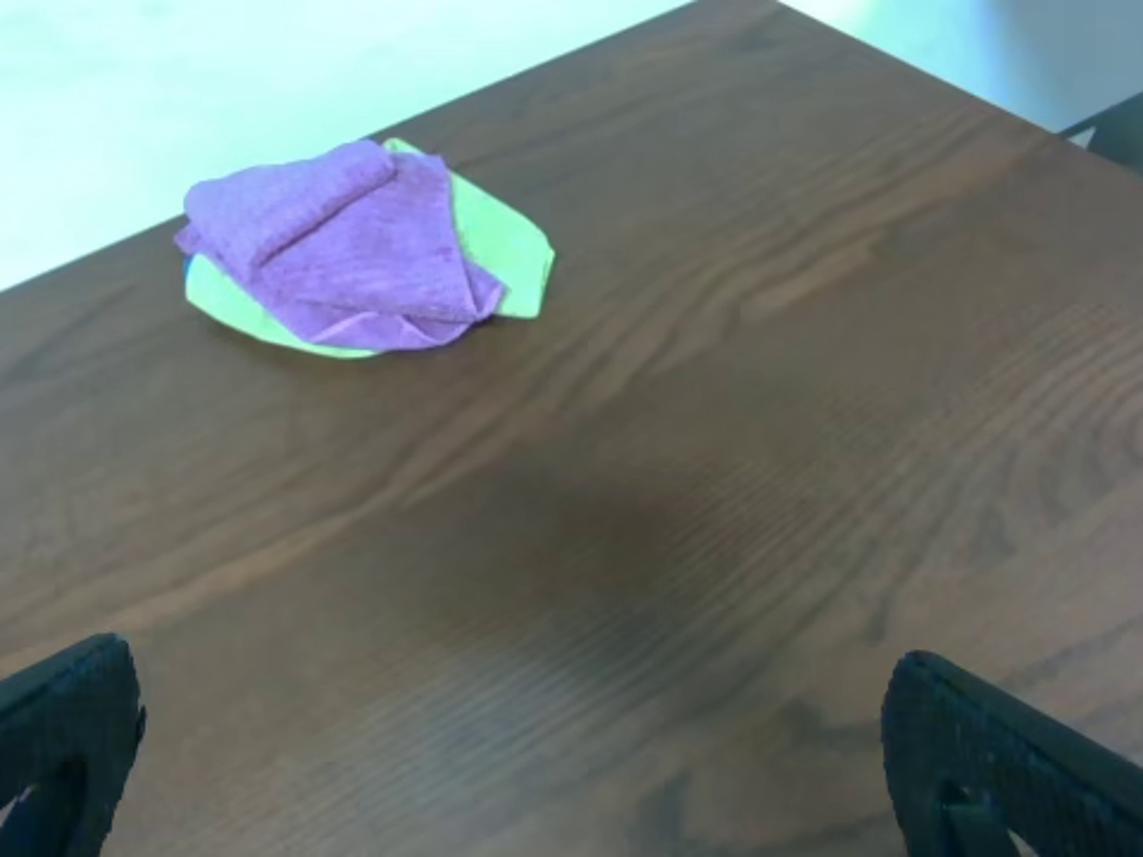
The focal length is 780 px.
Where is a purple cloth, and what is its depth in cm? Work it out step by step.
Location: (325, 229)
Endpoints: (314, 160), (360, 347)
Span in the image = √((360 - 314)² + (347 - 160)²) = 193 px
Physical span ≈ 12.2 cm
Depth = focal length · physical span / span in the image = 780 · 12.2 / 193 = 49.3 cm
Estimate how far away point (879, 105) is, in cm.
56.7
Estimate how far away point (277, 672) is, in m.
0.363
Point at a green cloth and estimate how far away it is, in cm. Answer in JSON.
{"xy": [503, 241], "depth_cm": 48.5}
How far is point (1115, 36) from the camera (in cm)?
115.2
